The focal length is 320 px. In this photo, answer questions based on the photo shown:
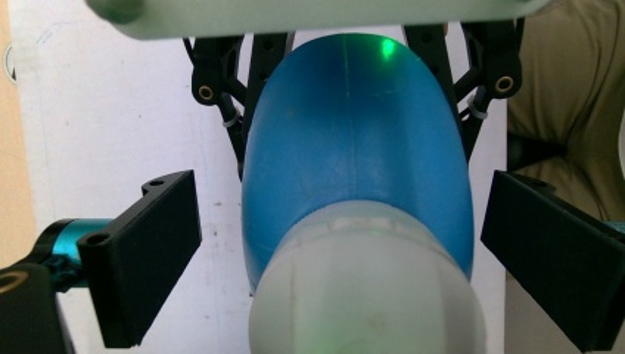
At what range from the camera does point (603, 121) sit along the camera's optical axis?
398mm

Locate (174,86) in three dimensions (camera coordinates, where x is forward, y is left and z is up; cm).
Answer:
(32.7, 14.2, 9.3)

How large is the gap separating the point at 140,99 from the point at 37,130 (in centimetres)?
12.4

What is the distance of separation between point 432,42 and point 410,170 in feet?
0.209

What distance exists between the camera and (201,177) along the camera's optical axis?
332 millimetres

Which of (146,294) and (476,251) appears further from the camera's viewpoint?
(476,251)

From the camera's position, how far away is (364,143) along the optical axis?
90 mm

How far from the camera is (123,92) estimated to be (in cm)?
33.2

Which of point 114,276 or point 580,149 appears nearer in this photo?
point 114,276

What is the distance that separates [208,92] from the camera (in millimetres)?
122

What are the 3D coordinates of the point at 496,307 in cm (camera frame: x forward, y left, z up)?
(31.8, -18.4, -13.1)

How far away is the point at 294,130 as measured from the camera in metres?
0.092

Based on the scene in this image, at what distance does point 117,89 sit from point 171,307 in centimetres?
24.0

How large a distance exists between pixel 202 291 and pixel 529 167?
48.9 centimetres

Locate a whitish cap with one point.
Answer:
(369, 294)

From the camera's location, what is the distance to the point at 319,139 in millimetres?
91

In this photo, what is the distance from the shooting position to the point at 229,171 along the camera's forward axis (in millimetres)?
329

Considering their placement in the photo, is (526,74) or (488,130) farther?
(526,74)
